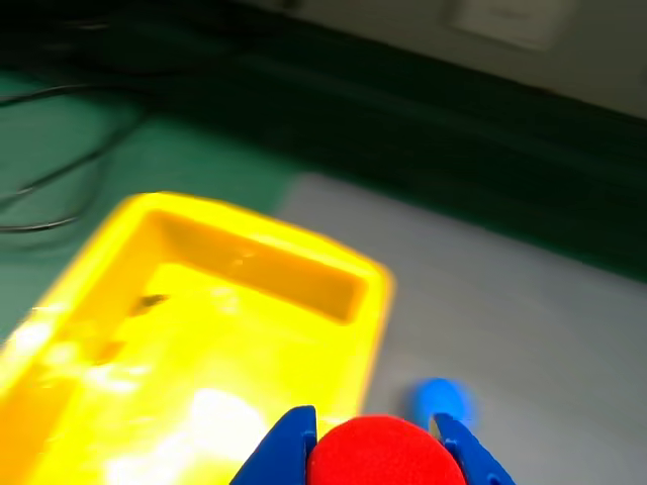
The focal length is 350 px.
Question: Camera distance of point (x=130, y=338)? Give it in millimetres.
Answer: ~171 millimetres

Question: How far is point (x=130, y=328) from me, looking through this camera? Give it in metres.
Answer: ~0.175 metres

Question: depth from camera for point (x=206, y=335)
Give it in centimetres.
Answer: ~17.6 centimetres

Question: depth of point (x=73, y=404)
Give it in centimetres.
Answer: ~15.1 centimetres

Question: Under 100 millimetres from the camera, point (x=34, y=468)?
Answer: Nope

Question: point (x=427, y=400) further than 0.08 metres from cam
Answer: Yep

